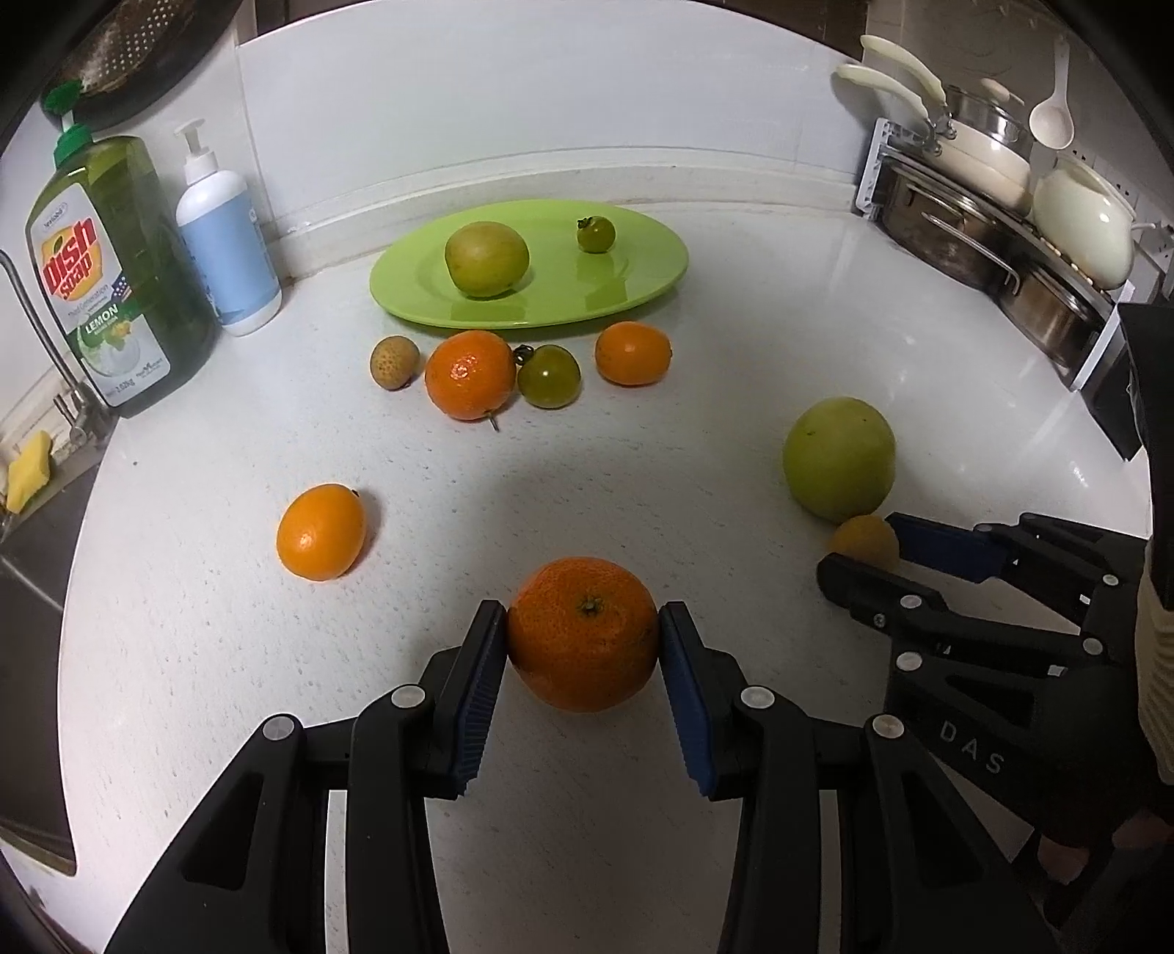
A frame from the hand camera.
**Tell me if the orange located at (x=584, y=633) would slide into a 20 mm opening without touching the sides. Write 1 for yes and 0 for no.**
0

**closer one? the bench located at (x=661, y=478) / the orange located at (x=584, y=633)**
orange

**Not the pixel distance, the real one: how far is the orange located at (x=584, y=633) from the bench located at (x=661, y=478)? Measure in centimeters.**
9.9

